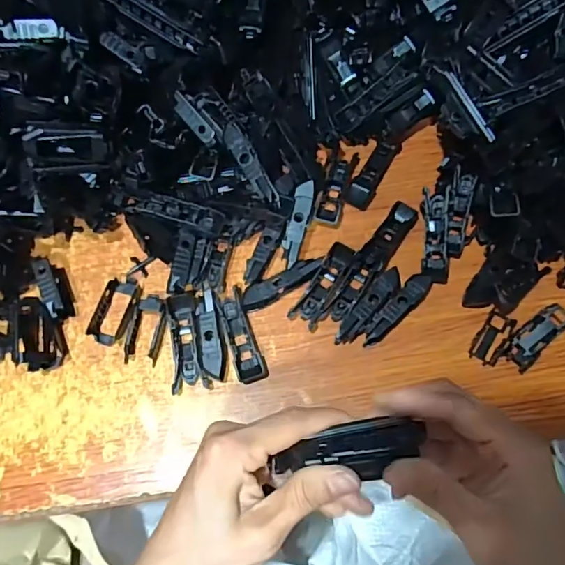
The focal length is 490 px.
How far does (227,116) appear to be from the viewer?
36.5 centimetres

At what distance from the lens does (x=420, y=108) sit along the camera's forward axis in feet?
1.263

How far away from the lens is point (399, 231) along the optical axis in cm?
37.3

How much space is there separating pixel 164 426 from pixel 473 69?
333mm

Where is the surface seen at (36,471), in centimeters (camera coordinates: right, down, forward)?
(-15.9, 12.2, 32.0)

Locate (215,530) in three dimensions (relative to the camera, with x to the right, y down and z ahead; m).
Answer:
(-0.031, 0.115, 0.230)

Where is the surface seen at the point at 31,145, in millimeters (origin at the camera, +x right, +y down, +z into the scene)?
(-154, -84, 304)

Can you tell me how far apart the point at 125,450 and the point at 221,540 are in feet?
0.400

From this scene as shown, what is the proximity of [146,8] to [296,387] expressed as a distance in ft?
0.877

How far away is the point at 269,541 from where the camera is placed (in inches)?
9.02

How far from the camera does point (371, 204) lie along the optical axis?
1.276 ft

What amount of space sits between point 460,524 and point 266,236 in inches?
8.55

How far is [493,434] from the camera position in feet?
0.775

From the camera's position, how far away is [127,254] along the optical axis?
37.5 cm

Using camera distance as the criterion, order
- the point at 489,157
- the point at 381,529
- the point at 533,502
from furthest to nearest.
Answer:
1. the point at 381,529
2. the point at 489,157
3. the point at 533,502

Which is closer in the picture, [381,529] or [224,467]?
[224,467]

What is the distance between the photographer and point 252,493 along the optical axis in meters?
0.242

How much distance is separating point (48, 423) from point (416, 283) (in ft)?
0.880

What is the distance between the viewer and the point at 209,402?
335 mm

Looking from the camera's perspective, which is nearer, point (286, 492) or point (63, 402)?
point (286, 492)

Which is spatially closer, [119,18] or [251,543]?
[251,543]

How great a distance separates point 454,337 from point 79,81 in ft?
0.980

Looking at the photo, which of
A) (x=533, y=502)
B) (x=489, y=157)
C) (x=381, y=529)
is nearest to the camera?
(x=533, y=502)
